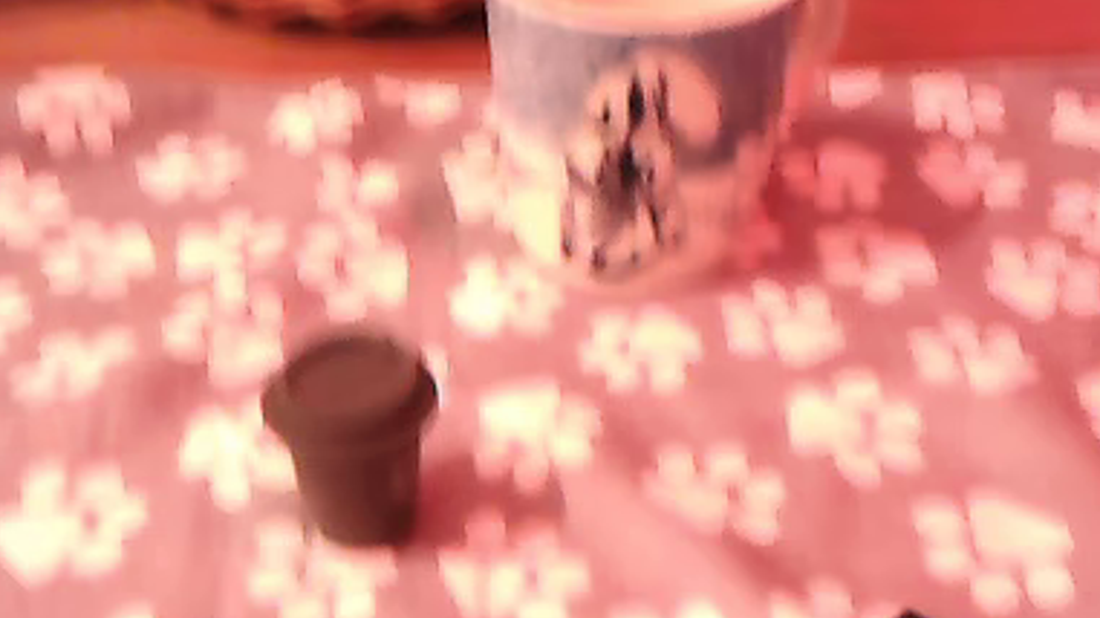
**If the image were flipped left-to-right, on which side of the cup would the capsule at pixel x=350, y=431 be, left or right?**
Right.

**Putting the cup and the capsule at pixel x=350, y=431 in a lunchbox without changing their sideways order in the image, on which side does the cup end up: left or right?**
Right.

